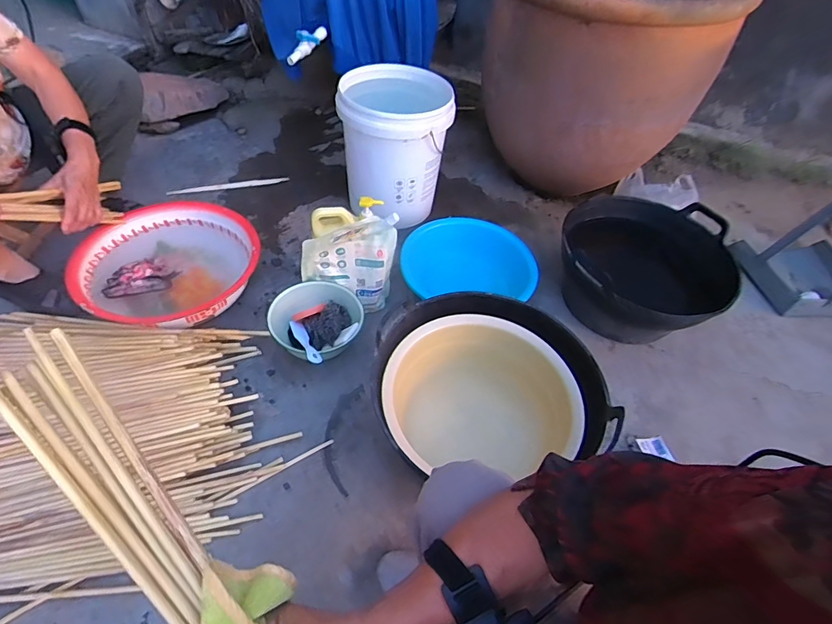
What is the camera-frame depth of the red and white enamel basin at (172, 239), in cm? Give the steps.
Opposite edges: (66, 265), (258, 264)
Physical size parallel to the image plane ~ 45.9 cm
Size in the image = sqrt((258 - 66)**2 + (265 - 264)**2) = 192 px
Focal length ~ 440 px
Depth = focal length * physical size / size in the image = 440 * 45.9 / 192 = 105.2 cm
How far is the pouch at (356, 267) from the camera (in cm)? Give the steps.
Opposite edges: (366, 208), (366, 312)
Physical size parallel to the image plane ~ 23.5 cm
Size in the image = 312 - 208 = 104 px
Depth = focal length * physical size / size in the image = 440 * 23.5 / 104 = 99.4 cm
